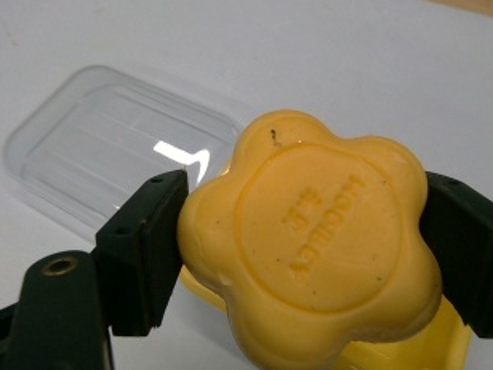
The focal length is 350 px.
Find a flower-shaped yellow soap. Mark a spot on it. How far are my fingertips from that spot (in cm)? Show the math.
Where the fingertips would meet: pixel (297, 201), depth: about 11.2 cm
Flower-shaped yellow soap: pixel (301, 244), depth: about 7.1 cm
Ahead = object depth - fingertip depth = 7.1 - 11.2 = -4.1 cm
Right of the fingertips: about -0.2 cm
Down from the fingertips: about 0.6 cm
Total distance = sqrt(ahead^2 + right^2 + down^2) = sqrt((-4.1)^2 + (-0.2)^2 + 0.6^2) = 4.1 cm
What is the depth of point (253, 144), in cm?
8.1
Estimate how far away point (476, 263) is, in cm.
7.1
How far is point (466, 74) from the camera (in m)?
0.248
